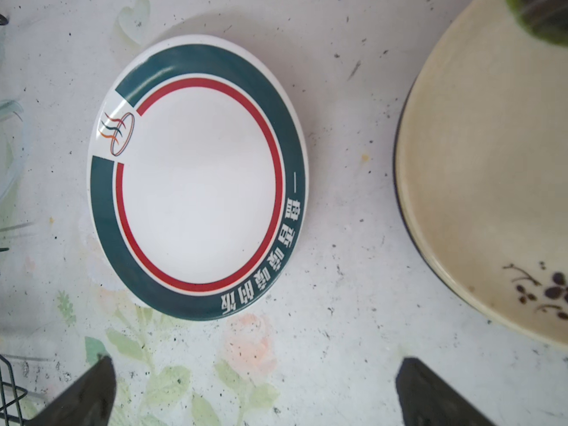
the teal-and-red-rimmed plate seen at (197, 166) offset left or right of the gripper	Left: 3.9 cm
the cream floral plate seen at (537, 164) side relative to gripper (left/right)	Right
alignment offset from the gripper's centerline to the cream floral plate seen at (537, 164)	Right: 12.4 cm and up: 4.7 cm
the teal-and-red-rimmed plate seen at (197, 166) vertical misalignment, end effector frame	Up: 2.1 cm
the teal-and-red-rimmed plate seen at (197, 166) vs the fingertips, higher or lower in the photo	Higher
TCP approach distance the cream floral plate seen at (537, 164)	5.9 cm
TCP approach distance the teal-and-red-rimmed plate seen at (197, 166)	13.3 cm
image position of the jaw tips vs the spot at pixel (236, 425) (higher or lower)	Higher
